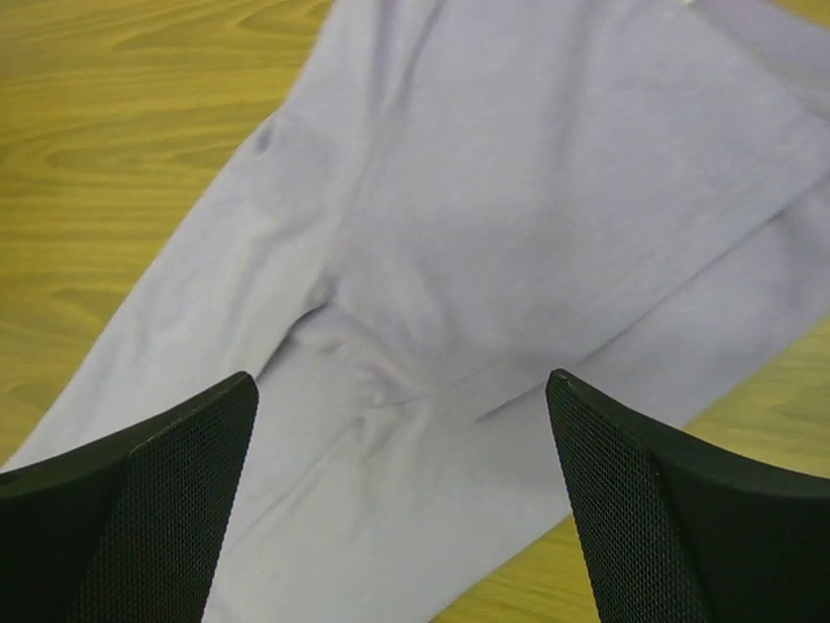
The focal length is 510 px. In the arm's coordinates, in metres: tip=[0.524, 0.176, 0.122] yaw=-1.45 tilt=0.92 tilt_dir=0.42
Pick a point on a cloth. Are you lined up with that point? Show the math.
Cloth: pixel (490, 195)
Spot straight below the gripper: (483, 352)
Error right in the picture ≈ 0.005 m
Error up in the picture ≈ 0.075 m
Picture right, in the arm's axes = (cos(yaw), sin(yaw)) = (cos(-1.45), sin(-1.45)) = (0.121, -0.993)
Picture up, in the arm's axes = (-sin(yaw), cos(yaw)) = (0.993, 0.121)
Move = error right × picture right + error up × picture up = 0.005 × (0.121, -0.993) + 0.075 × (0.993, 0.121) = (0.075, 0.004) m
Goal = tip + move = (0.524, 0.176) + (0.075, 0.004) = (0.599, 0.180) m
Length of the move = √(0.075² + 0.004²) = 0.075 m
Lined up (within 0.02 m)? 0.075 ≥ 0.02, so no
